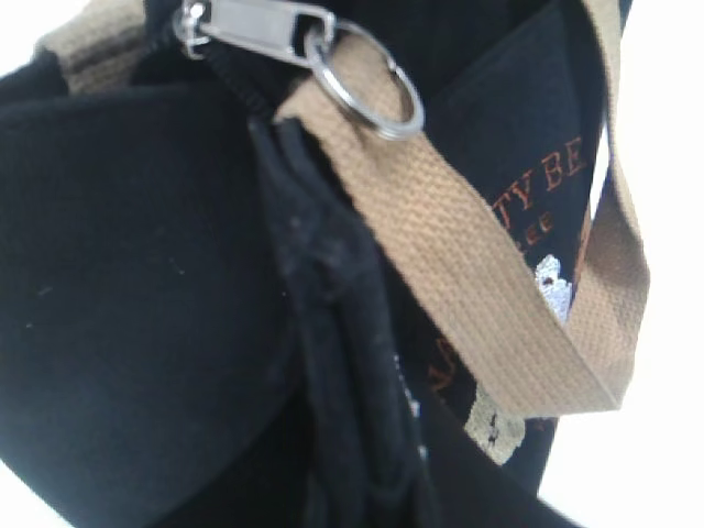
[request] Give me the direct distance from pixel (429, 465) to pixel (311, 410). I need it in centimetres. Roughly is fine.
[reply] 2 centimetres
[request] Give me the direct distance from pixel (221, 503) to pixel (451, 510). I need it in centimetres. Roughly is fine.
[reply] 3 centimetres
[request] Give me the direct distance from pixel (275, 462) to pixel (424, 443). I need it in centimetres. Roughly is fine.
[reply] 2 centimetres
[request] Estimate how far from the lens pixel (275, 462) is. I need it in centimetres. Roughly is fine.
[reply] 8 centimetres
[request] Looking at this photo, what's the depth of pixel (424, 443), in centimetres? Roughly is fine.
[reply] 8 centimetres
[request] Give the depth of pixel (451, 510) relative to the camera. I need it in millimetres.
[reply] 64 millimetres
